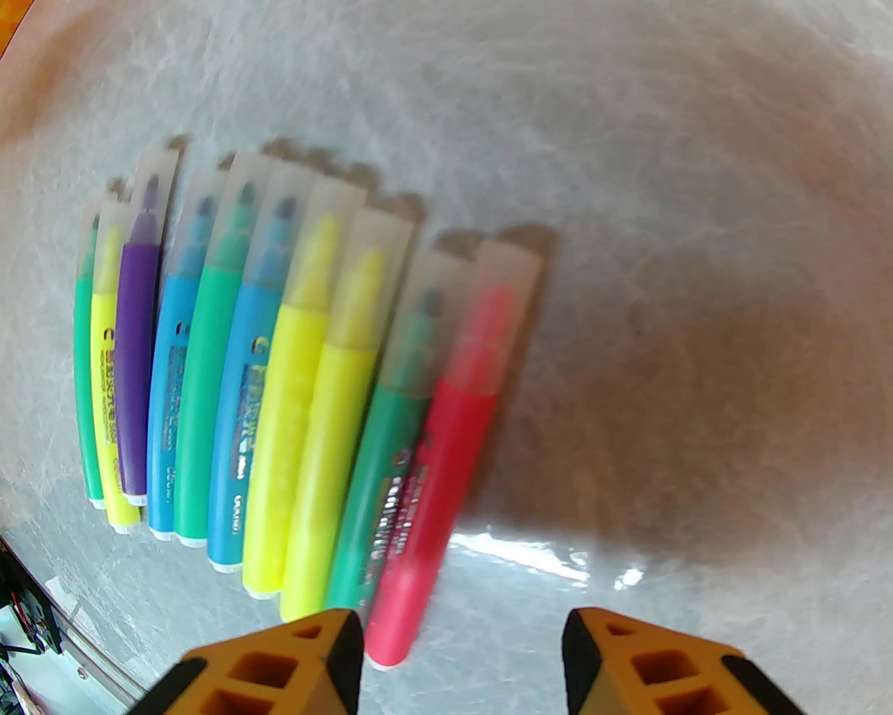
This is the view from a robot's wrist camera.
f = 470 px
Operator: Shove the translucent cap near (370, 271) toward the pen cap near (506, 269): does it go left or right in this picture? Format: JSON
Robot: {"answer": "right"}
Operator: If this photo were flipped top to bottom, would the pen cap near (506, 269) appear to the right or left of the translucent cap near (370, 271)? Format: JSON
Robot: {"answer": "right"}
